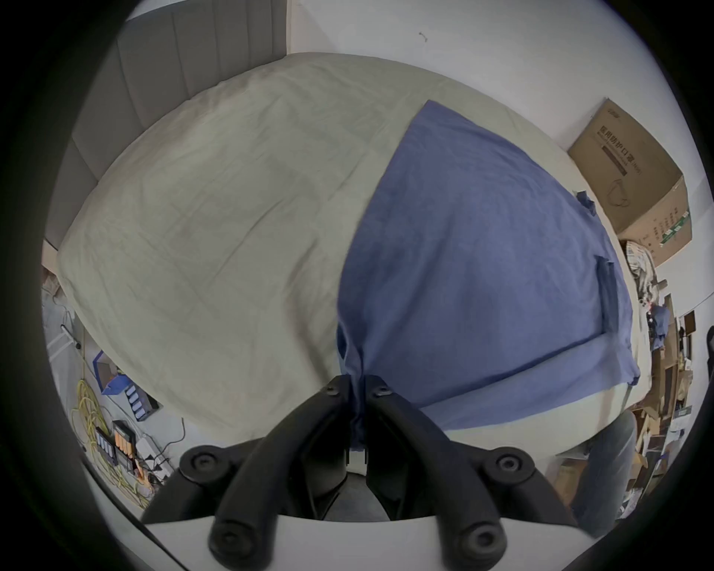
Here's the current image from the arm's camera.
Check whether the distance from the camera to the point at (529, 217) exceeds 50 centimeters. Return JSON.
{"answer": false}

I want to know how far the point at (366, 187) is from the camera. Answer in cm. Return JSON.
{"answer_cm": 17.7}

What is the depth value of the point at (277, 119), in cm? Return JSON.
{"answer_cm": 21.4}

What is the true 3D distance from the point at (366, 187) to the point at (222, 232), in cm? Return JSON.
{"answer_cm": 13.0}

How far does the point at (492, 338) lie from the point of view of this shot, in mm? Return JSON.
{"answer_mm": 148}

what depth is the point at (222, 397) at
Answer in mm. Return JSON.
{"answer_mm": 103}

